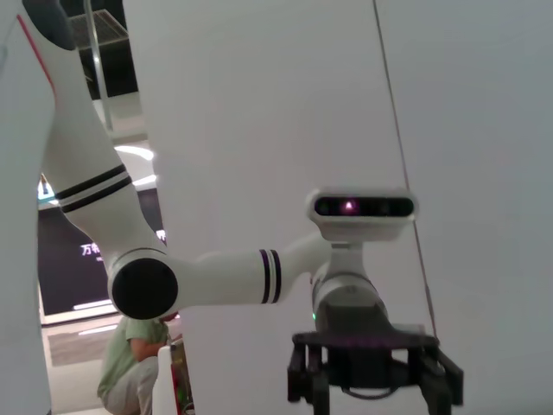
Give the depth of the surface at x=432, y=125 relative to the camera. Tell me briefly.
Its depth is about 0.781 m.
What is the range offset of the surface at x=79, y=23 behind the surface at x=167, y=373? Tell me briefly.
My estimate is 1.476 m.
How far away from the viewer does the surface at x=507, y=165 sit? Tell me briefly.
That's 0.767 m.
Determine whether the surface at x=306, y=288 is located at a distance greater than 0.4 m from the camera. (Y/N)
Y
Tell me if the surface at x=432, y=22 is beyond 2 m from the camera. (Y/N)
N
quick q: the surface at x=485, y=274 under 1 m from the cam? (Y/N)
Y
